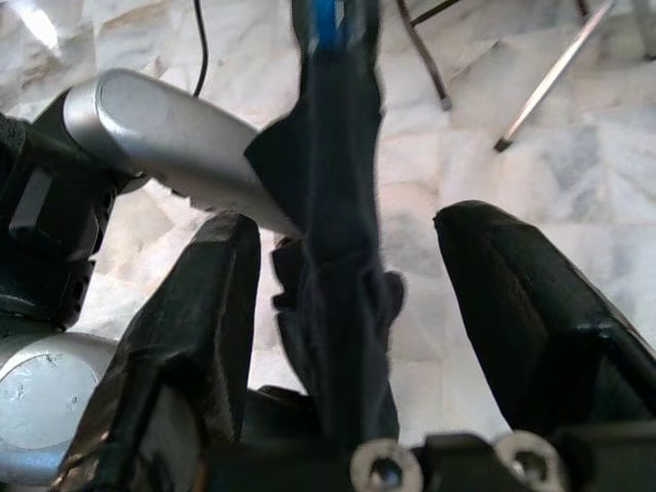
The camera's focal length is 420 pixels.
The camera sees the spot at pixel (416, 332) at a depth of 83 cm.
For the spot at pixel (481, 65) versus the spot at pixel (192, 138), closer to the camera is the spot at pixel (192, 138).
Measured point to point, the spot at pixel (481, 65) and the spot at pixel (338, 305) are 115 cm apart.
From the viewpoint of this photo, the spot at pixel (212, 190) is 34 cm away.
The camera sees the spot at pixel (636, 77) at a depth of 95 cm.
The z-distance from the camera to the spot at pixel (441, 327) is 83 cm.
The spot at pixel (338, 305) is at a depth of 9 cm.
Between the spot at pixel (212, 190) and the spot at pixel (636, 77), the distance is 106 cm.
